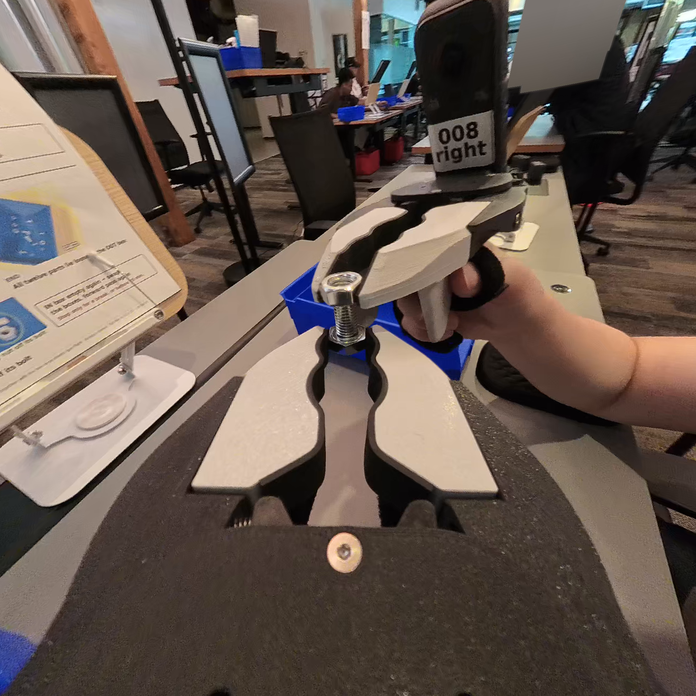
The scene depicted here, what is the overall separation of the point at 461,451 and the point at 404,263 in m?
0.07

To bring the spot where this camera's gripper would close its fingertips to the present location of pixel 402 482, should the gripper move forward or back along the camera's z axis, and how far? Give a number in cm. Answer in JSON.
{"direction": "back", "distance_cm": 7.7}

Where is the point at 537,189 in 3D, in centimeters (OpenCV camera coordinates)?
(79.4, -66.5, 122.1)

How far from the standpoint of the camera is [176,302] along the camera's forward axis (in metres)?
0.41

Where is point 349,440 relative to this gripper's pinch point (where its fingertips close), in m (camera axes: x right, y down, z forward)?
(0.002, 0.128, 0.234)

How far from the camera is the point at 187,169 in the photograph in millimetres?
2847

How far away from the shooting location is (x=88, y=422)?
16.12 inches

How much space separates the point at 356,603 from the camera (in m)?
0.04

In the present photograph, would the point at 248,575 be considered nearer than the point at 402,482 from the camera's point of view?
Yes

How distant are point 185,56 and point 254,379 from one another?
0.94 metres

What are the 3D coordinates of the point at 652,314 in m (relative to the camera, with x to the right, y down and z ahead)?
(1.681, -0.187, 1.611)

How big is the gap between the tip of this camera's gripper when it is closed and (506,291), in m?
0.13

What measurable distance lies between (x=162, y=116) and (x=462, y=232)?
3.84 m

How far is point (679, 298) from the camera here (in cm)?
169.0

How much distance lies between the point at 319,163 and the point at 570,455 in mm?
1502

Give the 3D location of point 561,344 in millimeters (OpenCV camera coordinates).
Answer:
(195, -3, 267)

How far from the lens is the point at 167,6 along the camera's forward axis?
3.92 metres

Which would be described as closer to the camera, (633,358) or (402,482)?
(402,482)

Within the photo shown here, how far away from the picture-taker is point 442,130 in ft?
0.60

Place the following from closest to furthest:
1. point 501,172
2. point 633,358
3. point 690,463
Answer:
point 501,172 → point 633,358 → point 690,463

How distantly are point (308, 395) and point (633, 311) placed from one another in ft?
7.39

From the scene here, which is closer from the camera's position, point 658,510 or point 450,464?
point 450,464

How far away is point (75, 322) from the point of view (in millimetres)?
317

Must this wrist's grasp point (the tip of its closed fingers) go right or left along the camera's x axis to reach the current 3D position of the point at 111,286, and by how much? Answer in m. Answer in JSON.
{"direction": "left", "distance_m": 0.280}

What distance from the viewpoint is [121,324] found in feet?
1.15

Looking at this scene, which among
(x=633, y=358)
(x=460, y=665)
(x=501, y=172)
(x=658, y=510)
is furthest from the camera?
(x=658, y=510)

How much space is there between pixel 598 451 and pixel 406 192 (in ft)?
1.24
